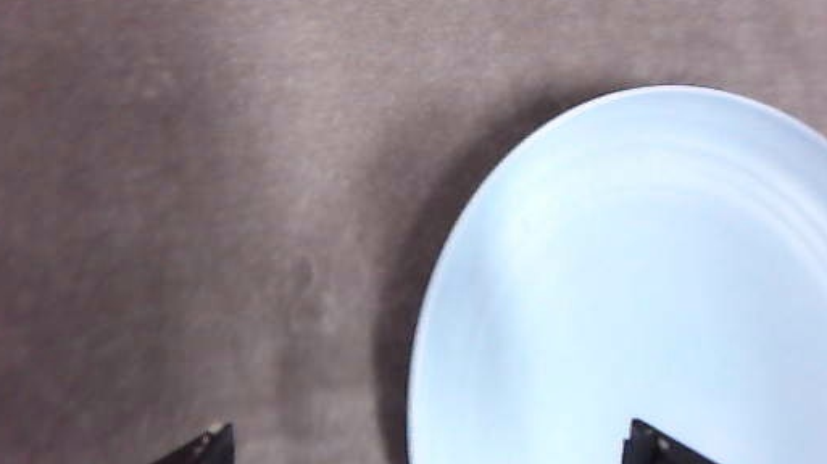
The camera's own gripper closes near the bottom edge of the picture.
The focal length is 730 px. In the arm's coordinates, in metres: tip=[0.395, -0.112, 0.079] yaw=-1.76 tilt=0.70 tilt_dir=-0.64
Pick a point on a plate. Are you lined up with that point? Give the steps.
Plate: pixel (677, 261)
Spot straight below the gripper: (343, 463)
Offset right in the picture: about 0.109 m
Offset up in the picture: about 0.065 m
Picture right, in the arm's axes = (cos(yaw), sin(yaw)) = (cos(-1.76), sin(-1.76)) = (-0.188, -0.982)
Picture up, in the arm's axes = (-sin(yaw), cos(yaw)) = (0.982, -0.188)
Move = offset right * picture right + offset up * picture up = 0.109 * (-0.188, -0.982) + 0.065 * (0.982, -0.188) = (0.043, -0.119) m
Target = tip + move = (0.395, -0.112) + (0.043, -0.119) = (0.438, -0.231) m
Distance to move = sqrt(0.043^2 + (-0.119)^2) = 0.127 m
Lined up (within 0.02 m)? 0.127 >= 0.02, so no
